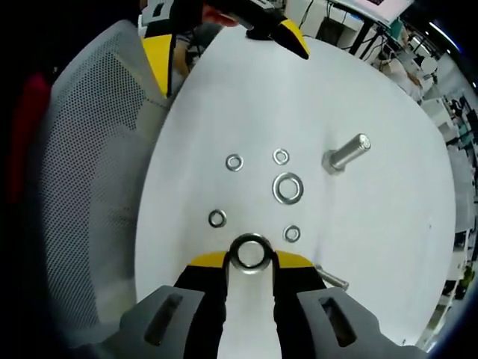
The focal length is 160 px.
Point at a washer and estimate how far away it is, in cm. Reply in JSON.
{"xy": [286, 176], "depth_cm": 17.2}
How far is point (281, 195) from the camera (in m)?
0.17
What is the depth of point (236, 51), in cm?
22.7
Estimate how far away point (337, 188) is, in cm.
17.2
